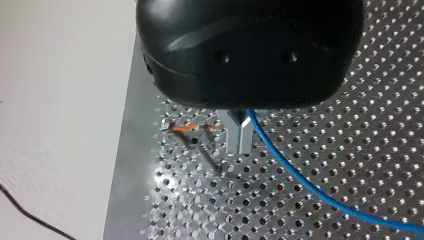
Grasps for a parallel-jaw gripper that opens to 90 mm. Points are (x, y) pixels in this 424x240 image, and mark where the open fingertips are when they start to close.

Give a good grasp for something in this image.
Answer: [[196, 122], [197, 153]]

